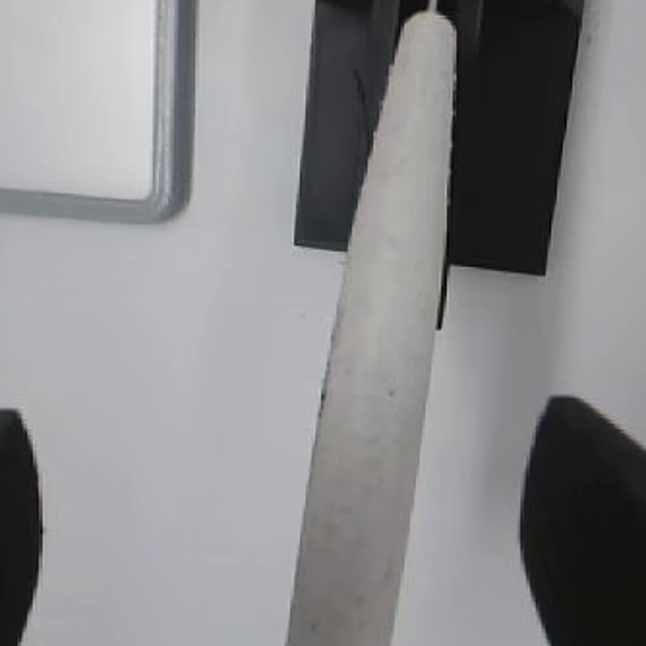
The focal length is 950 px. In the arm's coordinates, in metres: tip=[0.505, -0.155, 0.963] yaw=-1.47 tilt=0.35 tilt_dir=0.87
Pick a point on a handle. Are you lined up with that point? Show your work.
Handle: at (378, 397)
Going straight down, the gripper lands at: (344, 379)
Error right in the image ≈ 0.007 m
Error up in the image ≈ -0.003 m
Image right, in the arm's axes = (cos(yaw), sin(yaw)) = (cos(-1.47), sin(-1.47)) = (0.101, -0.995)
Image up, in the arm's axes = (-sin(yaw), cos(yaw)) = (0.995, 0.101)
Move = error right × image right + error up × image up = 0.007 × (0.101, -0.995) + (-0.003) × (0.995, 0.101) = (-0.002, -0.007) m
New position = tip + move = (0.505, -0.155) + (-0.002, -0.007) = (0.503, -0.162) m
Length of the move = √((-0.002)² + (-0.007)²) = 0.007 m
Lined up (within 0.02 m)? 0.007 < 0.02, so yes
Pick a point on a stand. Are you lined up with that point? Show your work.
Stand: at (523, 86)
Going straight down, the gripper lands at: (344, 379)
Error right in the image ≈ 0.031 m
Error up in the image ≈ 0.053 m
Image right, in the arm's axes = (cos(yaw), sin(yaw)) = (cos(-1.47), sin(-1.47)) = (0.101, -0.995)
Image up, in the arm's axes = (-sin(yaw), cos(yaw)) = (0.995, 0.101)
Move = error right × image right + error up × image up = 0.031 × (0.101, -0.995) + 0.053 × (0.995, 0.101) = (0.056, -0.025) m
New position = tip + move = (0.505, -0.155) + (0.056, -0.025) = (0.561, -0.180) m
Length of the move = √(0.056² + (-0.025)²) = 0.061 m
Lined up (within 0.02 m)? 0.061 ≥ 0.02, so no
